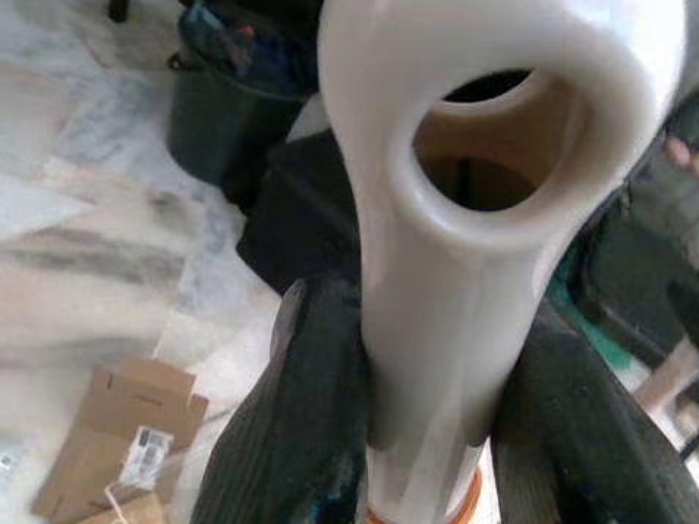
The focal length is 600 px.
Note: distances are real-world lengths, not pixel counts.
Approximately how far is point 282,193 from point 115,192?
12.96 inches

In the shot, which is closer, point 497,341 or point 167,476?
point 497,341

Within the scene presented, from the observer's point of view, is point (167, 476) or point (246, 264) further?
point (246, 264)

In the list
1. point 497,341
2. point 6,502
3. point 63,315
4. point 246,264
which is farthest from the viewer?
point 246,264

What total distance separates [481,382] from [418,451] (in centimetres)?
1.8

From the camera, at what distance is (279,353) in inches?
3.01

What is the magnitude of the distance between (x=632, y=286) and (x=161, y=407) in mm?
717

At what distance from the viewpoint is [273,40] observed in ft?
3.74

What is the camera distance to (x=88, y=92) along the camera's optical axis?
1.24 meters

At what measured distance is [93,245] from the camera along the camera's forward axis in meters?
1.00

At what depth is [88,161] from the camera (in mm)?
1115

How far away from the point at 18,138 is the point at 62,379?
0.48 meters

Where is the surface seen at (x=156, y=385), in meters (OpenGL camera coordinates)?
(-0.248, -0.160, -0.784)

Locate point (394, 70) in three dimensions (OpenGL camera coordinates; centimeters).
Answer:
(0.5, 2.0, -6.3)

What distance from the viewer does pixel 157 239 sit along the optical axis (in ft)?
3.50

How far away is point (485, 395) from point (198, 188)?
3.835 ft

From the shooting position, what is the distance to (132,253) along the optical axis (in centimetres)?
102.5

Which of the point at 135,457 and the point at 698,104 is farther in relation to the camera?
the point at 698,104

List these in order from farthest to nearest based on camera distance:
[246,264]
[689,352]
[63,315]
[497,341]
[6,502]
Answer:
[246,264]
[63,315]
[6,502]
[689,352]
[497,341]

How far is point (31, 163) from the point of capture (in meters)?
1.06

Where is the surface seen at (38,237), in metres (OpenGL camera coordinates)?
(-0.488, 0.038, -0.974)

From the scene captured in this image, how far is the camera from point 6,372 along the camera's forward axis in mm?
836
